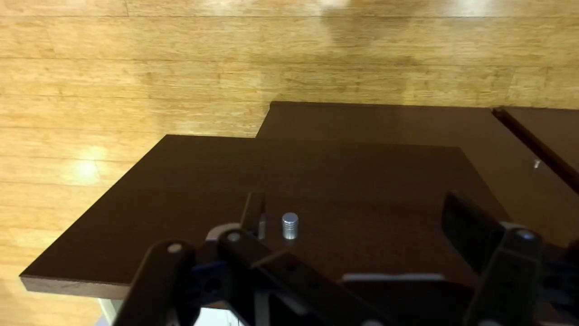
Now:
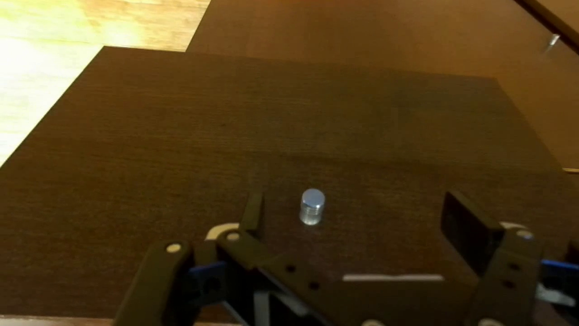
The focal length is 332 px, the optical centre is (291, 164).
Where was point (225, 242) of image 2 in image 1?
on the gripper
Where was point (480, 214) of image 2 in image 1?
on the gripper
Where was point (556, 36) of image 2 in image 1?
[537, 161]
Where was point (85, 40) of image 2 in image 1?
hidden
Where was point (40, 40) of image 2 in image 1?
[126, 162]
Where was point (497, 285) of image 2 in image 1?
on the gripper
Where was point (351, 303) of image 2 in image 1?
on the gripper
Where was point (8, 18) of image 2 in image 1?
[107, 148]
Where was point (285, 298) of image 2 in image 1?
on the gripper
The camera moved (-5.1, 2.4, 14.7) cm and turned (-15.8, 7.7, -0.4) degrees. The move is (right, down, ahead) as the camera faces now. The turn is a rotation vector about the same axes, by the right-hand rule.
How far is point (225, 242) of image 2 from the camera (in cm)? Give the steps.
Match in image 1: it moves with the camera, so can't triangulate
Depth by eye ≈ 11.2 cm
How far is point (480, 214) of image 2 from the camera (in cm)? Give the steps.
Match in image 1: it moves with the camera, so can't triangulate
Depth by eye ≈ 13.2 cm
